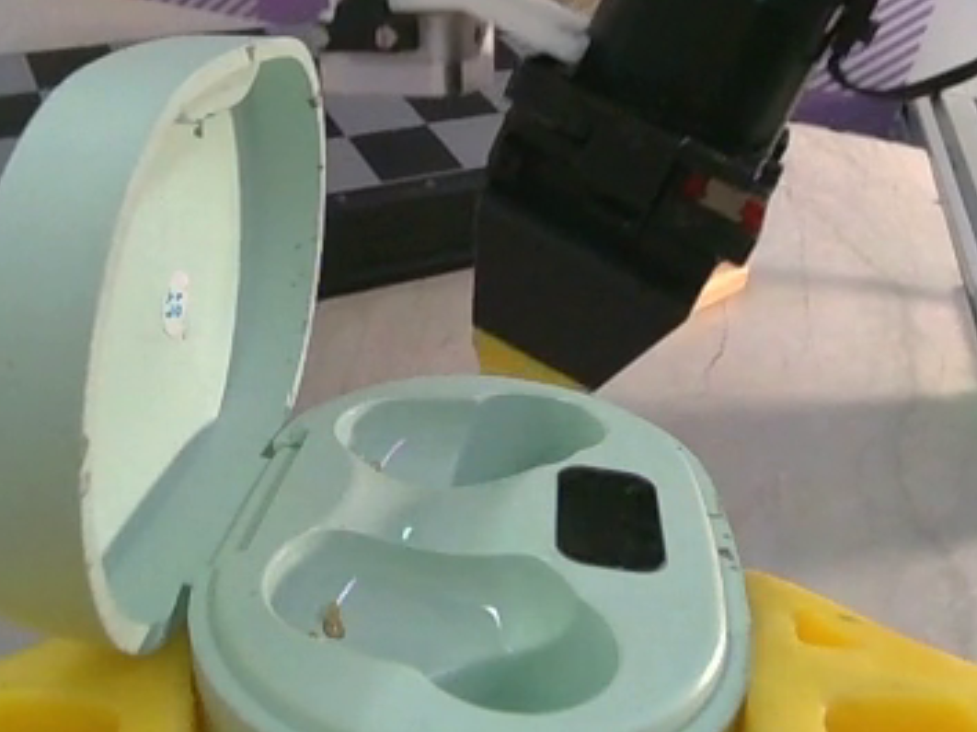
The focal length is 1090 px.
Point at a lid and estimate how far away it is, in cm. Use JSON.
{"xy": [139, 294], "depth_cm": 8.4}
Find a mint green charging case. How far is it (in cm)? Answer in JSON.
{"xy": [459, 711], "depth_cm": 6.3}
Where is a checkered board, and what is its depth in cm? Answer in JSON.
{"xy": [404, 156], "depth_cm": 47.5}
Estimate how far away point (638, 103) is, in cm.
25.9
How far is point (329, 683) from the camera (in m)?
0.064
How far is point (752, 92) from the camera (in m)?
0.254
